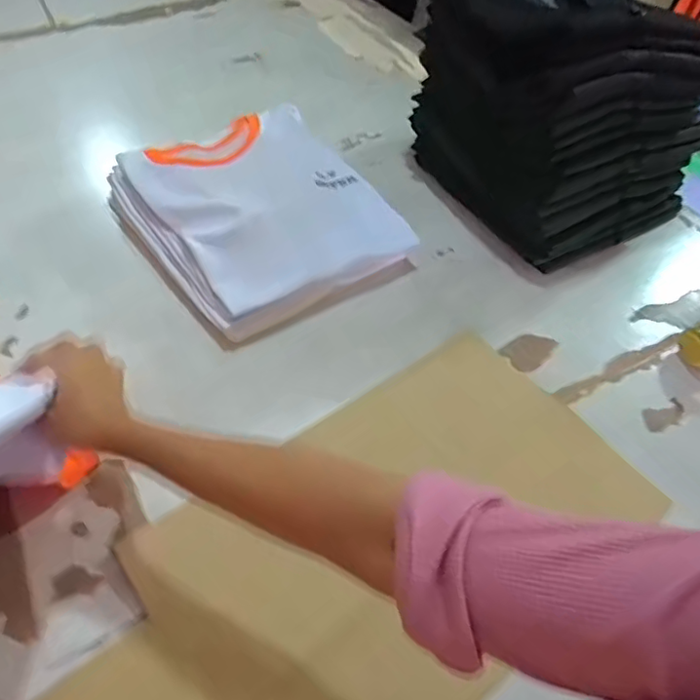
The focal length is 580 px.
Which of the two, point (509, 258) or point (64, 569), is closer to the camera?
point (64, 569)

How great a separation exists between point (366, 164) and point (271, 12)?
23.25 inches

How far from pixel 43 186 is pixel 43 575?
2.828 feet

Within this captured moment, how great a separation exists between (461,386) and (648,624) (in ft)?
1.288

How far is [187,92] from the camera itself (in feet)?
3.760

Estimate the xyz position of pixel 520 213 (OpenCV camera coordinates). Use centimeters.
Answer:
(21.9, -17.7, 76.2)

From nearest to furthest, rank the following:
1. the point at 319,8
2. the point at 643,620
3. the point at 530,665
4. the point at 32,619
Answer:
the point at 643,620 < the point at 530,665 < the point at 32,619 < the point at 319,8

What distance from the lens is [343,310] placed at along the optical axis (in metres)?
0.704

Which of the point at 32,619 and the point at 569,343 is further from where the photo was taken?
the point at 569,343

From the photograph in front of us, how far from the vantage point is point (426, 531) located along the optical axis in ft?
0.944

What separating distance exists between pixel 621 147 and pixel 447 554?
2.419 feet

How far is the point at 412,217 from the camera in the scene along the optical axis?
90.3 centimetres

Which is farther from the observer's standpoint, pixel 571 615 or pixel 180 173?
pixel 180 173

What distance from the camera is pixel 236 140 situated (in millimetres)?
832

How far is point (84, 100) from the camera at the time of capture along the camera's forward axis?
1096 mm

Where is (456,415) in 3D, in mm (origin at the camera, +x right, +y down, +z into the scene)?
(112, 68, 634)

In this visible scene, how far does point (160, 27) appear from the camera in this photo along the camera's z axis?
120.9cm

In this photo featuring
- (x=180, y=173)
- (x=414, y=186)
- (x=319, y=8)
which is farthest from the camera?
(x=319, y=8)

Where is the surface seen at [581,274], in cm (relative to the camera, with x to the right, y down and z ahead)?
(30.6, -10.2, 79.3)

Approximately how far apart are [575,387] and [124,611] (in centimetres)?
50.5

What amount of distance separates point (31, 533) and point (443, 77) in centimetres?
73.0

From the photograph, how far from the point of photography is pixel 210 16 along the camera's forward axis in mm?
1282

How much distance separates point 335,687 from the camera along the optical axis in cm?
45.7
